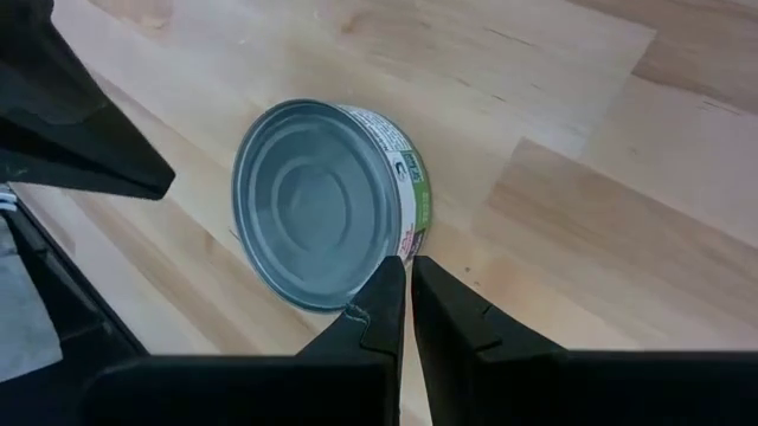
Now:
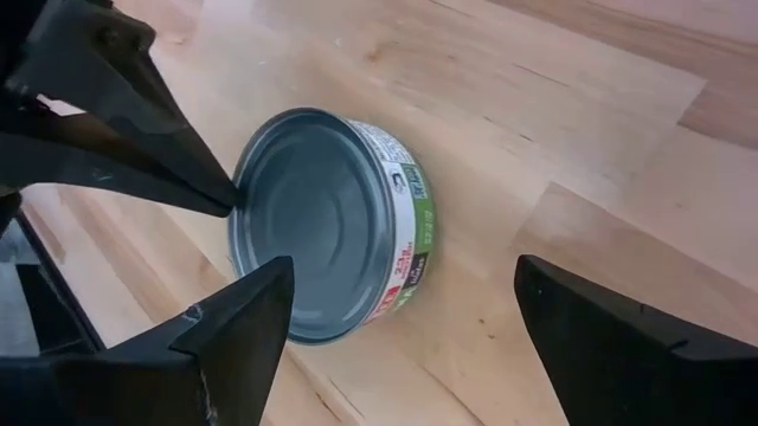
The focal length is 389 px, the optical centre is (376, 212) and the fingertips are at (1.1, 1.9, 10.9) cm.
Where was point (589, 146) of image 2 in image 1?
[554, 101]
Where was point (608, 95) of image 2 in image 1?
[571, 52]
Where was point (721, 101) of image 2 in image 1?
[668, 48]
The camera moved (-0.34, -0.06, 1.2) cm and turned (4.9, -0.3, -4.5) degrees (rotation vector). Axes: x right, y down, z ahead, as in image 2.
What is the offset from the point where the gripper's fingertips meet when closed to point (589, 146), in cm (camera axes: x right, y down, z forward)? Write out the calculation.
Match in image 1: (554, 101)
Lens distortion: small
Corrected for the turn = (554, 101) rotated by (-4.9, 0.3, 4.5) degrees = (560, 150)
Parallax in x = 560 − 589 = -29 px
Pixels from centre = 560 − 376 = 184 px
Depth = (focal length × move right − pixels from centre × move ahead) / parallax = (389 × (-0.34) − 184 × 1.2) / (-29) = (-132.26 − 220.8) / (-29) = -353.06 / (-29) = 12.2 cm
Right of the camera = (x − centre x) × depth / focal length = (589 − 376) × 12.2 / 389 = 6.7 cm
Down from the camera = (y − centre y) × depth / focal length = (146 − 212) × 12.2 / 389 = -2.1 cm
From the fingertips = (right, down, depth) − fingertips = (6.7, -2.1, 12.2) − (1.1, 1.9, 10.9) = (5.6, -4.0, 1.3) cm
Would closing now pinch that exact spot? no
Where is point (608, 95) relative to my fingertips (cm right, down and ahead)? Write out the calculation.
Match in image 1: (571, 52)
Lens distortion: small
Corrected for the turn = (571, 52) rotated by (-4.9, 0.3, 4.5) degrees = (578, 104)
Parallax in x = 578 − 608 = -30 px
Pixels from centre = 578 − 376 = 202 px
Depth = (focal length × move right − pixels from centre × move ahead) / parallax = (389 × (-0.34) − 202 × 1.2) / (-30) = (-132.26 − 242.4) / (-30) = -374.66 / (-30) = 12.5 cm
Right of the camera = (x − centre x) × depth / focal length = (608 − 376) × 12.5 / 389 = 7.5 cm
Down from the camera = (y − centre y) × depth / focal length = (95 − 212) × 12.5 / 389 = -3.8 cm
From the fingertips = (right, down, depth) − fingertips = (7.5, -3.8, 12.5) − (1.1, 1.9, 10.9) = (6.4, -5.7, 1.6) cm
Would closing now pinch that exact spot? no
